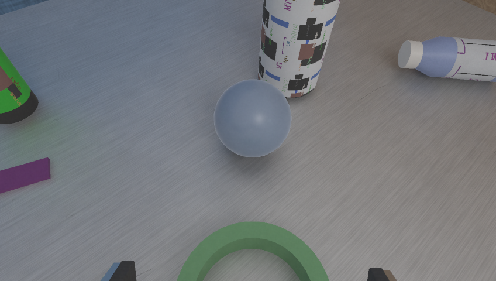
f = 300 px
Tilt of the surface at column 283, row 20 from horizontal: 90 degrees
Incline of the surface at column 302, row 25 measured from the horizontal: 90 degrees
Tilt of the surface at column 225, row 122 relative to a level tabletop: 62 degrees
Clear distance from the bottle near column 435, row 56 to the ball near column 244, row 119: 16.4 cm
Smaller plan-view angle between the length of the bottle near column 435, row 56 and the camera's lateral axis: 5 degrees
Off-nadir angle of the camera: 37 degrees
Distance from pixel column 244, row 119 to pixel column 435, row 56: 23.6 cm
